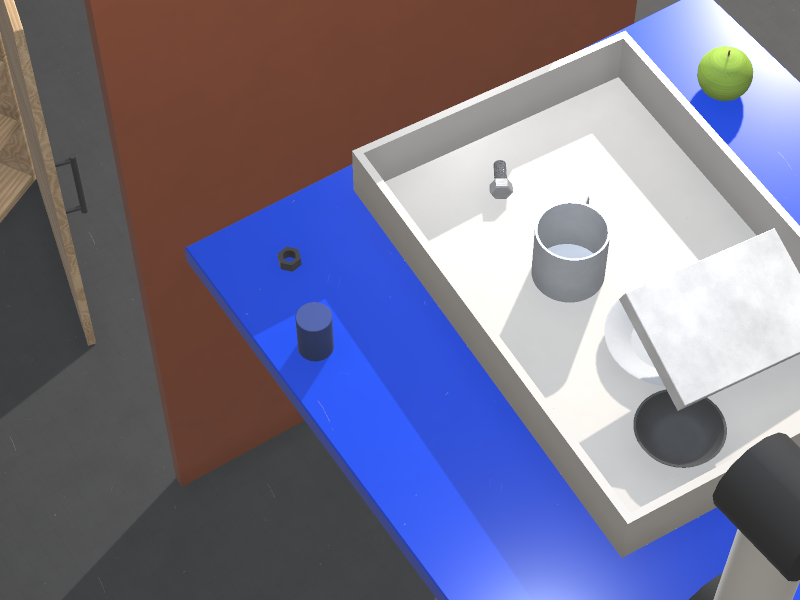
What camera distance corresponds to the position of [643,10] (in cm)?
365.4

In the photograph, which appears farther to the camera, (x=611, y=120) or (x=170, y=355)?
(x=170, y=355)

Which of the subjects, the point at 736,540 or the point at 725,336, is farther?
the point at 725,336

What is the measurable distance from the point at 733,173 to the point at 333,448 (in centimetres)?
60.0

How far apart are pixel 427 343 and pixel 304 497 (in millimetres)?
816

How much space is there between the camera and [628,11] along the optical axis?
111.01 inches

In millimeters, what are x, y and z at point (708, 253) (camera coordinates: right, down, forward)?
(375, -57, 2355)

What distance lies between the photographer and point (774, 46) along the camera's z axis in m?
3.597

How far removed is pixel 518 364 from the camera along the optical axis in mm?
2173

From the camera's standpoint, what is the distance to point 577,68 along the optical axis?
8.082 feet

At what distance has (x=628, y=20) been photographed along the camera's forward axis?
9.305 feet

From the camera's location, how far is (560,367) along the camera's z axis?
88.87 inches

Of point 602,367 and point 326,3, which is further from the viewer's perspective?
point 326,3

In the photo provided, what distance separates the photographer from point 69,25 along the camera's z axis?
143.29 inches

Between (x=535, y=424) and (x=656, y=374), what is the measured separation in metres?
0.164

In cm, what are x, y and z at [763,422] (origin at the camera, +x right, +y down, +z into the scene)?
(41.5, 14.0, 221.1)

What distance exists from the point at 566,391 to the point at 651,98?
0.448 meters
